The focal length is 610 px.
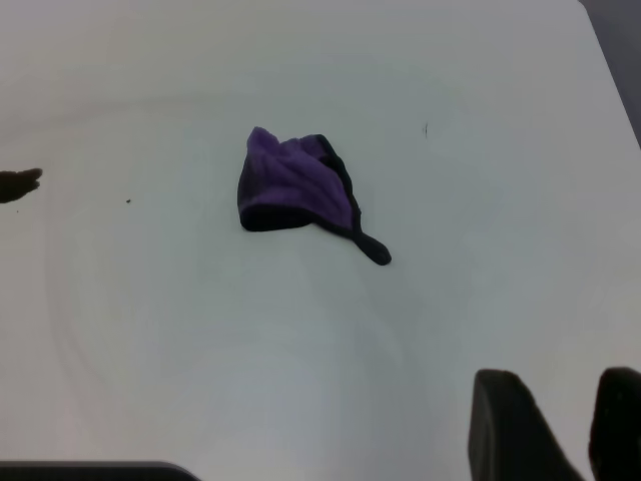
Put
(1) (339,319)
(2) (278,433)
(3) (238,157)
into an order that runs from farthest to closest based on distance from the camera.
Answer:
(3) (238,157)
(1) (339,319)
(2) (278,433)

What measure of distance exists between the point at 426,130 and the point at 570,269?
0.20 m

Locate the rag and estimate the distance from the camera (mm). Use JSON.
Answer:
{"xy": [290, 185], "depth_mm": 568}

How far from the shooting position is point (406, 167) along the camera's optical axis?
609 mm

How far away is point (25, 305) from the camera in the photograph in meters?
0.52

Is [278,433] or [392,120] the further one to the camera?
[392,120]

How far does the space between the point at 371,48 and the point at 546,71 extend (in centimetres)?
19.8

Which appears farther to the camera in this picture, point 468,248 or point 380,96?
point 380,96

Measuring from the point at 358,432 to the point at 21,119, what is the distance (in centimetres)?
46.9

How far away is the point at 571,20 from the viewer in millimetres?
737

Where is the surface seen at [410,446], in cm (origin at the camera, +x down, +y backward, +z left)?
(15.1, -46.0, -7.1)

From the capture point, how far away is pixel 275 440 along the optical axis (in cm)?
46.2

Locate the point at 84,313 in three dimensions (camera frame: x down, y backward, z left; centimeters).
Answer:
(5.7, -51.9, 19.5)

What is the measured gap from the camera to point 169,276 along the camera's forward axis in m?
0.54

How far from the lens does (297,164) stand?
56.7cm

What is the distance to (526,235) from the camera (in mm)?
565

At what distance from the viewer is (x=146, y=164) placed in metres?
0.61

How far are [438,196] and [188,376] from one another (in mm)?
286
